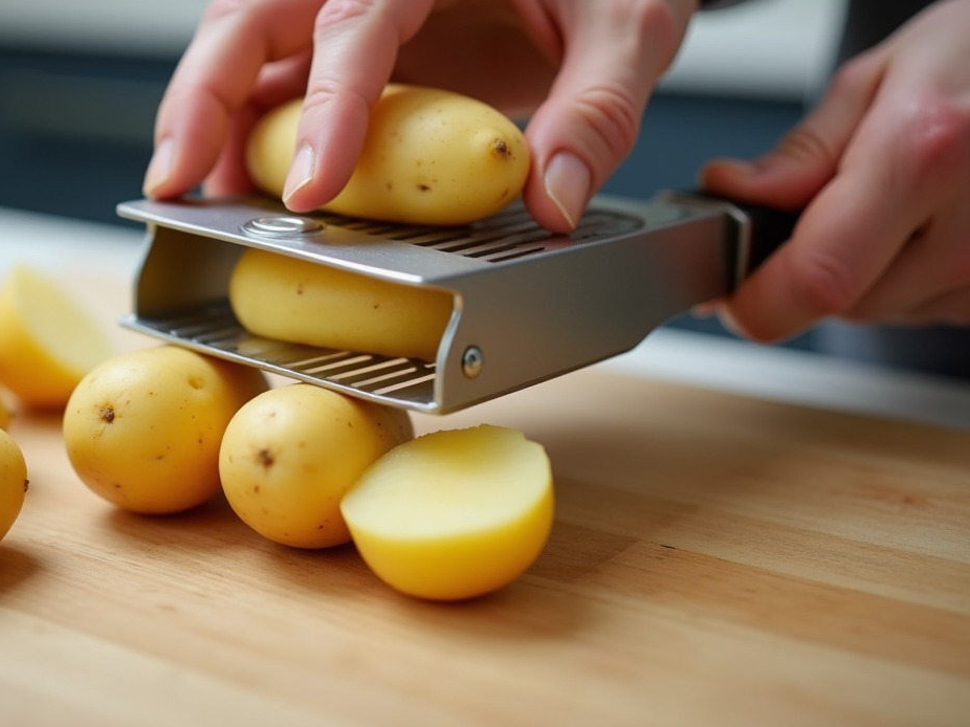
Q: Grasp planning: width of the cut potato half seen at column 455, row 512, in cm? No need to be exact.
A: 5 centimeters.
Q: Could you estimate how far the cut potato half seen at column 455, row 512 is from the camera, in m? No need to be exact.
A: 0.42 meters.
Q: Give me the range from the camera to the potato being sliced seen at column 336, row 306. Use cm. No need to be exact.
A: 48 centimeters.
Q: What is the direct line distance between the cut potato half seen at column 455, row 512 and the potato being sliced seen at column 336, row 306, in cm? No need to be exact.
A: 8 centimeters.
